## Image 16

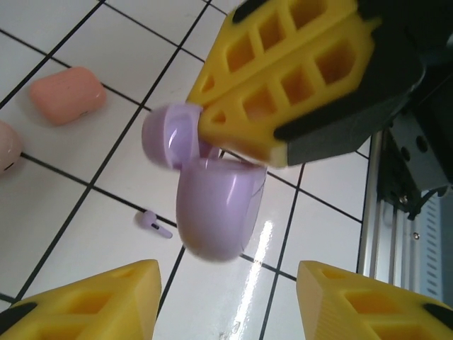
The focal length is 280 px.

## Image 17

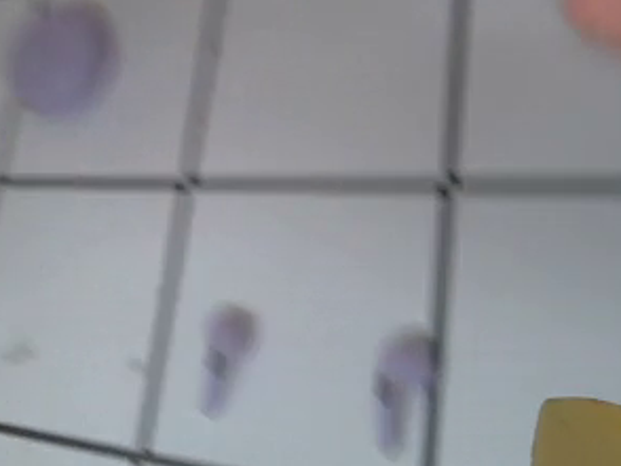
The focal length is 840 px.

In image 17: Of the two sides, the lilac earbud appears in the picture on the right.
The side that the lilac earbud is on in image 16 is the left.
